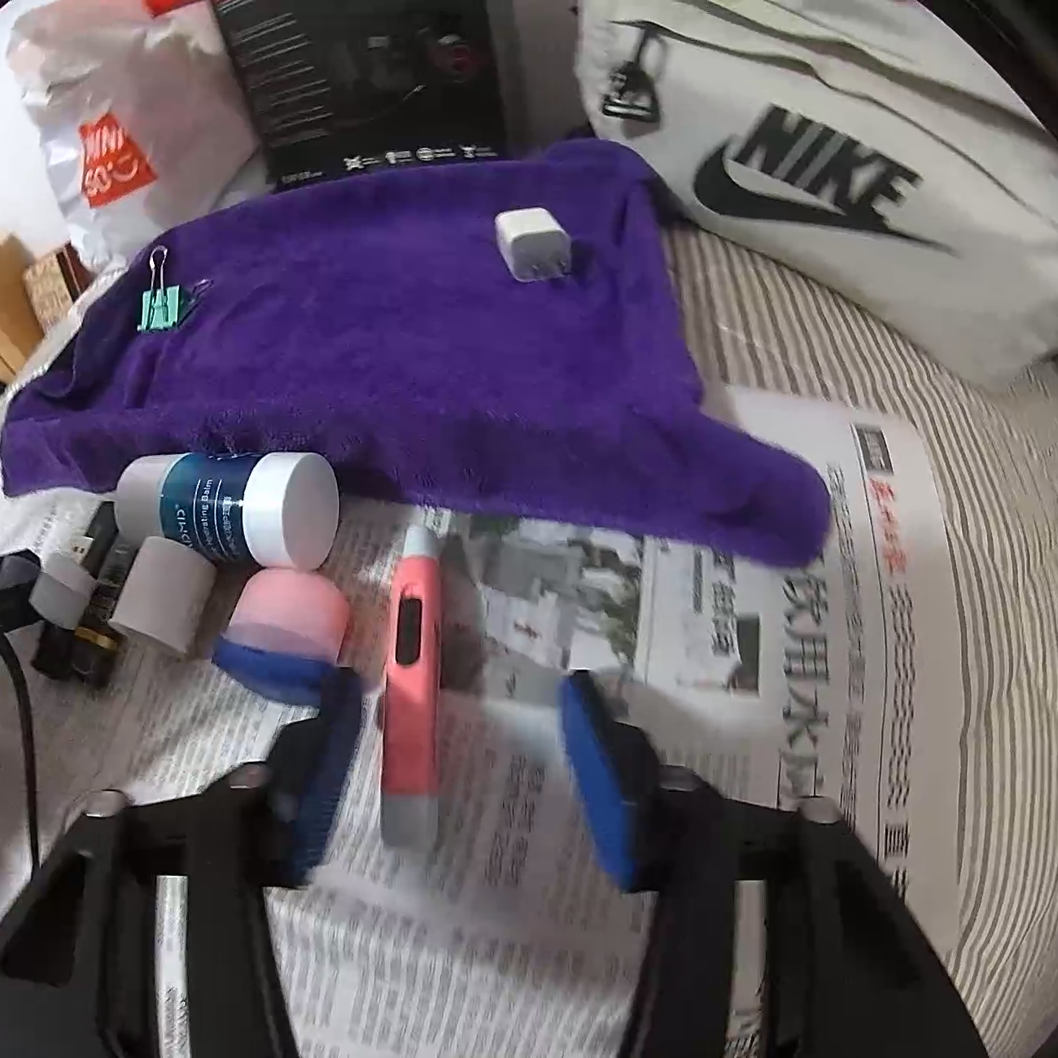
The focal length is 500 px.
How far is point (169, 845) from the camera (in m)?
0.062
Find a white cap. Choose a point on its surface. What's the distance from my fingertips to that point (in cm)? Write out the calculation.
Where the fingertips would meet: pixel (465, 691), depth: about 12.9 cm
White cap: pixel (290, 497), depth: about 13.1 cm
Ahead = object depth - fingertip depth = 13.1 - 12.9 = 0.2 cm
Right of the fingertips: about -4.8 cm
Down from the fingertips: about -5.2 cm
Distance = sqrt(ahead^2 + right^2 + down^2) = sqrt(0.2^2 + (-4.8)^2 + (-5.2)^2) = 7.1 cm
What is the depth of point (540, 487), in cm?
13.7
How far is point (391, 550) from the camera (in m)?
0.156
